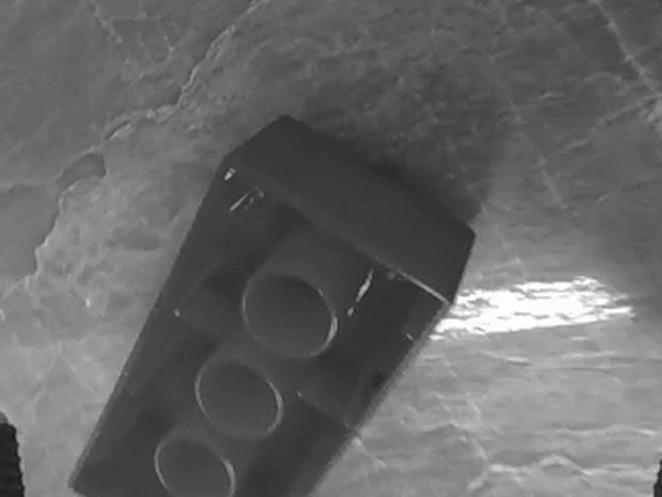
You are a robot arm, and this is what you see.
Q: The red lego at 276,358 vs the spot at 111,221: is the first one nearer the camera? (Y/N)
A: Y.
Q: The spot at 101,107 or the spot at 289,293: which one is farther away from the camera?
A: spot at 101,107
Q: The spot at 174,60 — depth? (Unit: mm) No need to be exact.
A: 116
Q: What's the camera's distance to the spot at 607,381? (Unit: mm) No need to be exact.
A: 117
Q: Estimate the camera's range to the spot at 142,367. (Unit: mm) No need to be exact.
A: 112
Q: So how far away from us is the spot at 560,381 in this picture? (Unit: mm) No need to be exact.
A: 119
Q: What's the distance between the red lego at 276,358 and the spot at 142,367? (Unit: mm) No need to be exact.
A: 20
